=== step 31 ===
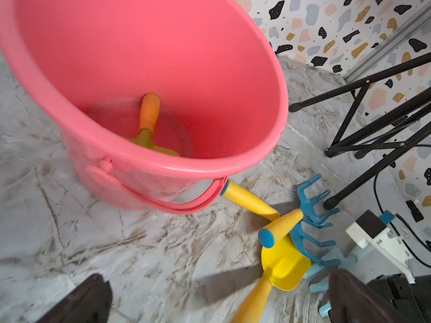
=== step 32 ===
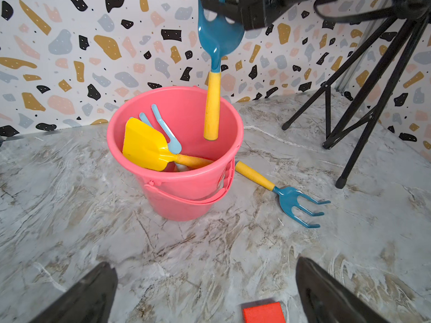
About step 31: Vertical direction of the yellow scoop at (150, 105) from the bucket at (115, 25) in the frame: down
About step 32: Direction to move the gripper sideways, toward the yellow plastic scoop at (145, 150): left.
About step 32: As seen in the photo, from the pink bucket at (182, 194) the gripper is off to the right.
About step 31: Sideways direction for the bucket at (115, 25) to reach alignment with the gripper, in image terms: right.
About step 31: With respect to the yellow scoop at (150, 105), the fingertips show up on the right side of the frame.
